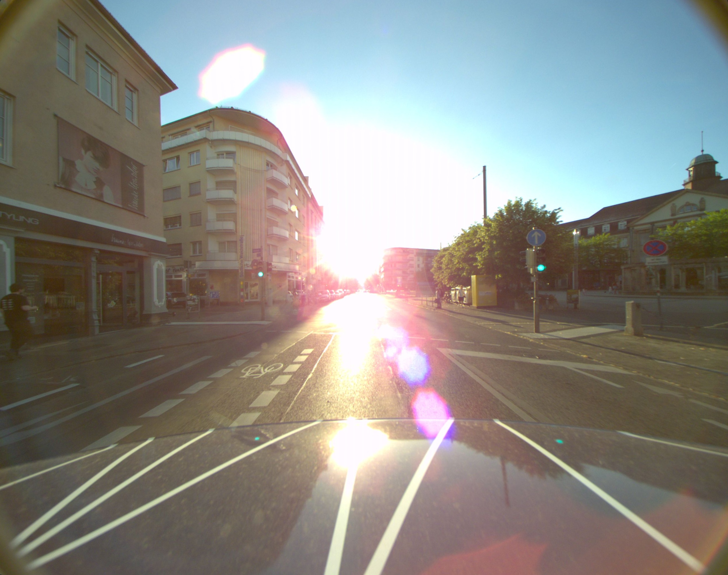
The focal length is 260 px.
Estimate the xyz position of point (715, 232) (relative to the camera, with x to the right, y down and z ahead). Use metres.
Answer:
(52.06, -8.67, 38.05)

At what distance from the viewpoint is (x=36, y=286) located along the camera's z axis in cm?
743

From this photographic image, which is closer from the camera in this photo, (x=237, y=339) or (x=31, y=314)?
(x=31, y=314)

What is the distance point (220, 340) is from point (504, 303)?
57.4 ft

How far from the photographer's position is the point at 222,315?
53.7 ft

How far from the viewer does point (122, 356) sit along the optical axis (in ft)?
21.9

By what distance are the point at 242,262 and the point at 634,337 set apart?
77.7ft

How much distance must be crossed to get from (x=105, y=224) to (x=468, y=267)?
2179 cm

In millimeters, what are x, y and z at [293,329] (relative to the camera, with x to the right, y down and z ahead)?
(-3062, 1683, 10928)

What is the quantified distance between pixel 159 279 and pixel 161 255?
1118 millimetres

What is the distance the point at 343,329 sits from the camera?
10.5 m

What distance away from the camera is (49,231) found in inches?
290

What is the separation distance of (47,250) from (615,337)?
1800cm

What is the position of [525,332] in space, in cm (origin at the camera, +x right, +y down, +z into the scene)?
(631, 167, 1008)

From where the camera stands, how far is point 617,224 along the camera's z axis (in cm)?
7459

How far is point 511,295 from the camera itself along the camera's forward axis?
57.9ft

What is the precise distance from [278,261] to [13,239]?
21551mm

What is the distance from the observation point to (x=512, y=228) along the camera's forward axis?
17.0 m

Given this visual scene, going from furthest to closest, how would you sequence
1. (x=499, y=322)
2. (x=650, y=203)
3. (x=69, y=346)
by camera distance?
1. (x=650, y=203)
2. (x=499, y=322)
3. (x=69, y=346)

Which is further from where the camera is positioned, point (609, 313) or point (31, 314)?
point (609, 313)

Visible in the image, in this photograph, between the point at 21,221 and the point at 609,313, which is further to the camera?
the point at 609,313

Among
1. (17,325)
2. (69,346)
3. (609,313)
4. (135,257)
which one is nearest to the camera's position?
(17,325)

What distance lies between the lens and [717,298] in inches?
830
